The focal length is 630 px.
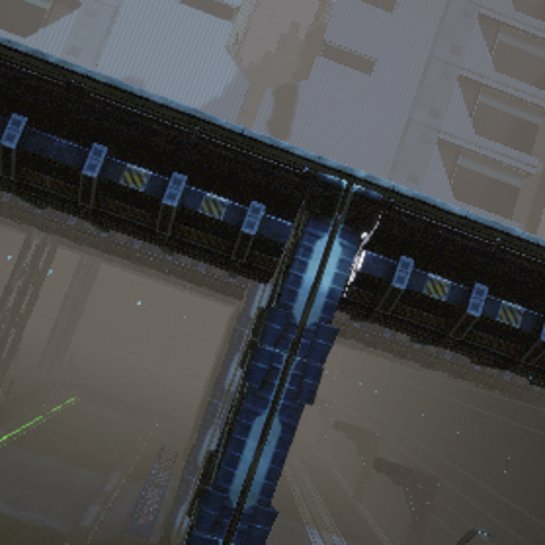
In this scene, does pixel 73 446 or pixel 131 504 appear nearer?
pixel 131 504

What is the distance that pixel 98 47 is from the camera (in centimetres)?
5066

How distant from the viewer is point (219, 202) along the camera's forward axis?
10186 mm

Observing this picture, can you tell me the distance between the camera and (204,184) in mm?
10526

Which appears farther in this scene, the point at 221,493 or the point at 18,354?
the point at 18,354

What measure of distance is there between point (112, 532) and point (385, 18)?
1767 inches

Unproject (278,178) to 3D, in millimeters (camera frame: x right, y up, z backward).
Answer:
(106, 1530, -10036)

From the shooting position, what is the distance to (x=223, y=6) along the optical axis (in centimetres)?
5201

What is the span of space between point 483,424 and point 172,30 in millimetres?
39007

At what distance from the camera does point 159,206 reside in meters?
10.3

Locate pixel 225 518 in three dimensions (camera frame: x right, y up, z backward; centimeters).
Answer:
(-71, -378, -984)

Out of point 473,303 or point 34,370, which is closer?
point 473,303

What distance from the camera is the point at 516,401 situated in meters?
28.6

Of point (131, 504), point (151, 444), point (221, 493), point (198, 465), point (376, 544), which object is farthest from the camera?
point (151, 444)

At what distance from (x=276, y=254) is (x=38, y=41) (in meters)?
47.7

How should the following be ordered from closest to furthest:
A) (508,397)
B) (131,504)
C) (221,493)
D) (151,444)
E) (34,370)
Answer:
(221,493), (508,397), (131,504), (151,444), (34,370)

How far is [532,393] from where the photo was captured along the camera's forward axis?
25.9m

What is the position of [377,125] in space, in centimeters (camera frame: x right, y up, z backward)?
(894, 1243, -5203)

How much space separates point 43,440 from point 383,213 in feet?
109

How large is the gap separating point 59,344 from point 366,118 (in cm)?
3215

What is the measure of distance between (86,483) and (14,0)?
39.4 m

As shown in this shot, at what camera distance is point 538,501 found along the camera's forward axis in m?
24.6

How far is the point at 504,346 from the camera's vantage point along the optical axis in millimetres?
10714
